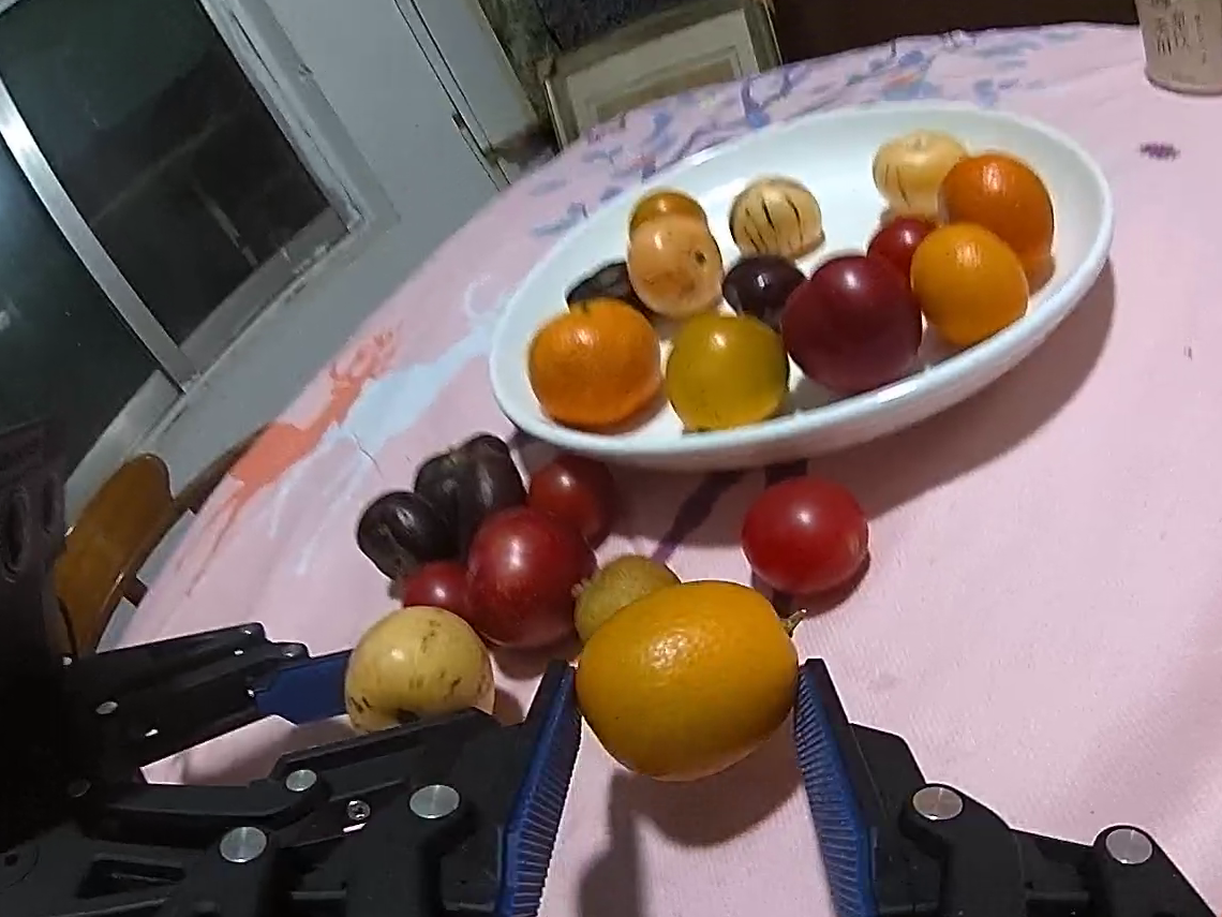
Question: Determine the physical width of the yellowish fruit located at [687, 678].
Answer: approx. 0.040 m

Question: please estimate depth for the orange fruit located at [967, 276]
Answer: approx. 0.166 m

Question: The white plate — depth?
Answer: approx. 0.310 m

